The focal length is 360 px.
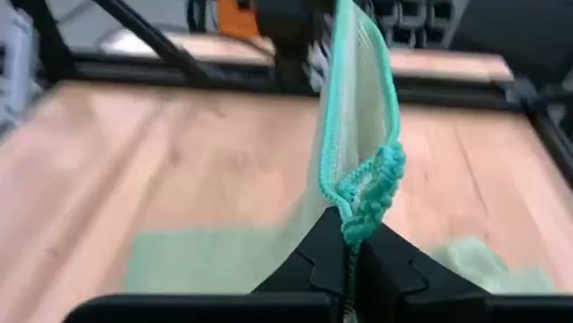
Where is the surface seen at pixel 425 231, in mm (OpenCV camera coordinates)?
(146, 73, 366)

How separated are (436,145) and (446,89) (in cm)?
12.2

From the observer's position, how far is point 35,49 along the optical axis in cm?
52.2

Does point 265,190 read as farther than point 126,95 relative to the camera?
No

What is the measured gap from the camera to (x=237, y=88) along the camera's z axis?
552mm

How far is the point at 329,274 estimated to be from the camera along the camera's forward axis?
6.5 cm

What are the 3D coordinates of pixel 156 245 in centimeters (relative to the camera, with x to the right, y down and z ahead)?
(-12.7, 8.2, 35.8)

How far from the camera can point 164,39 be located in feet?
1.696

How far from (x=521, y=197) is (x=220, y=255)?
34.5cm

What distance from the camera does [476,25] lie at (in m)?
1.605

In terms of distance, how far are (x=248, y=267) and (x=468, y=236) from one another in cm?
22.6

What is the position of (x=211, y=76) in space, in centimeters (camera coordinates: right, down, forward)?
(-11.3, -12.9, 54.8)

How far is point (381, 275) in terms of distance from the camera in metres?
0.068

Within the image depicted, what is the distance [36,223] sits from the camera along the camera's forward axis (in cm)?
38.0

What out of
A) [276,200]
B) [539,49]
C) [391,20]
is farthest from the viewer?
[391,20]

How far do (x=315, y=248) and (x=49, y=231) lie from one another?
38.8 cm

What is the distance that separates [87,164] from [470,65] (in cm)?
61.4

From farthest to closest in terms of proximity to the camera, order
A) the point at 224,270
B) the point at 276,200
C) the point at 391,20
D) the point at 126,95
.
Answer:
the point at 391,20
the point at 126,95
the point at 276,200
the point at 224,270

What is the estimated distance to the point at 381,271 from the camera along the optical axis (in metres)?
0.068

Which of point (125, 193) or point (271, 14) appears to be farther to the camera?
point (271, 14)

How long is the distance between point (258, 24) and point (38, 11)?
30.2 cm

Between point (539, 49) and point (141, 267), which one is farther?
point (539, 49)

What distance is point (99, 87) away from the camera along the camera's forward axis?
57.5cm
